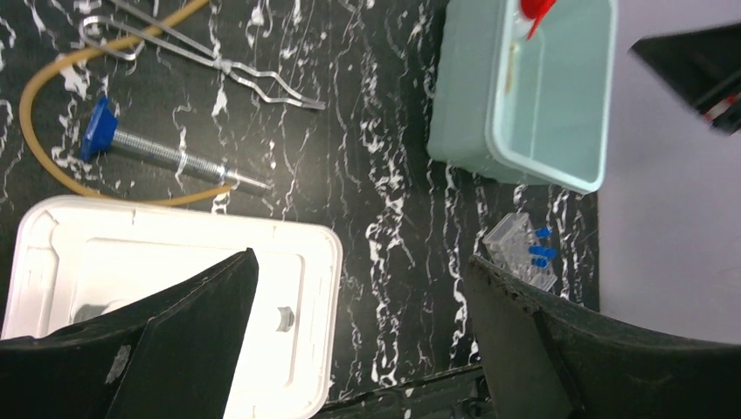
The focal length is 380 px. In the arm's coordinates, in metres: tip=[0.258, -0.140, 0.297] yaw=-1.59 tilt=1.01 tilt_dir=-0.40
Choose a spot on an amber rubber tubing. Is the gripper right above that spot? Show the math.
Amber rubber tubing: pixel (83, 54)
Where the gripper would land: (222, 236)
Error right in the picture: about -0.122 m
Error up in the picture: about 0.165 m
Picture right, in the arm's axes = (cos(yaw), sin(yaw)) = (cos(-1.59), sin(-1.59)) = (-0.019, -1.000)
Picture up, in the arm's axes = (-sin(yaw), cos(yaw)) = (1.000, -0.019)
Move = error right * picture right + error up * picture up = -0.122 * (-0.019, -1.000) + 0.165 * (1.000, -0.019) = (0.167, 0.119) m
Target = tip + move = (0.258, -0.140) + (0.167, 0.119) = (0.425, -0.021) m
Length of the move = sqrt(0.167^2 + 0.119^2) = 0.205 m
Lined up (within 0.02 m)? 0.205 >= 0.02, so no
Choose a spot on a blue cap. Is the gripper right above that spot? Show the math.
Blue cap: pixel (104, 122)
Where the gripper would land: (222, 236)
Error right in the picture: about -0.102 m
Error up in the picture: about 0.096 m
Picture right, in the arm's axes = (cos(yaw), sin(yaw)) = (cos(-1.59), sin(-1.59)) = (-0.019, -1.000)
Picture up, in the arm's axes = (-sin(yaw), cos(yaw)) = (1.000, -0.019)
Move = error right * picture right + error up * picture up = -0.102 * (-0.019, -1.000) + 0.096 * (1.000, -0.019) = (0.098, 0.100) m
Target = tip + move = (0.258, -0.140) + (0.098, 0.100) = (0.356, -0.040) m
Length of the move = sqrt(0.098^2 + 0.100^2) = 0.140 m
Lined up (within 0.02 m)? 0.140 >= 0.02, so no
